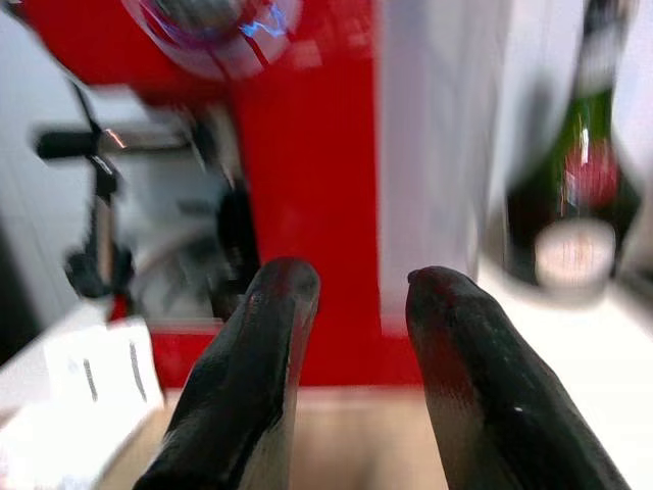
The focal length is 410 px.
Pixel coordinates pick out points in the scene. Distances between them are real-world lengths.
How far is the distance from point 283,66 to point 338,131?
0.126 feet

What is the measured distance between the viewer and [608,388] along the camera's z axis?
26.0 centimetres

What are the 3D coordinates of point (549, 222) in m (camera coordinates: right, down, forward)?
(0.179, -0.013, 0.324)

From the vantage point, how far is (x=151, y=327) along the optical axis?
27.6 centimetres

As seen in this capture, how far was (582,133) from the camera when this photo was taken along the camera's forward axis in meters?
0.314

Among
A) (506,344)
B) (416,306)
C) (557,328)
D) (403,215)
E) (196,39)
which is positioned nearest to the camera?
(506,344)

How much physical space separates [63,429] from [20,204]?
1.228 feet

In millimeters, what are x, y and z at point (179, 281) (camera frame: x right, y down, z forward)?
(-121, 35, 341)

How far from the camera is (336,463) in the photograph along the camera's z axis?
0.718 feet

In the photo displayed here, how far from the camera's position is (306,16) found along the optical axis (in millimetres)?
178

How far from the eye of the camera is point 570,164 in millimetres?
313

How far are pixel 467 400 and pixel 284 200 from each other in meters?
0.163

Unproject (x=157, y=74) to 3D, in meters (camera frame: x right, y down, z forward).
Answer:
(-0.078, -0.077, 0.192)

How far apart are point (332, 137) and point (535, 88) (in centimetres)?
29.3

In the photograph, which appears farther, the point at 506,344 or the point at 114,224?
the point at 114,224

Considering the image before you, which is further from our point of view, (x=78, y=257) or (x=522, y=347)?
(x=78, y=257)

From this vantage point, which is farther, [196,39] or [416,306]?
[196,39]

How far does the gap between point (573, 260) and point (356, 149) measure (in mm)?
230

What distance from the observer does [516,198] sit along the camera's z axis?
35.0cm

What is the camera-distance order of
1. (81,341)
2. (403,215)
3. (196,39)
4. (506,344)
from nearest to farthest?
(506,344) < (196,39) < (403,215) < (81,341)

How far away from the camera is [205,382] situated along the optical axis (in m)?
0.060

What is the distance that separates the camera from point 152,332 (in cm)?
27.0

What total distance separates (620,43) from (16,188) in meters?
0.622
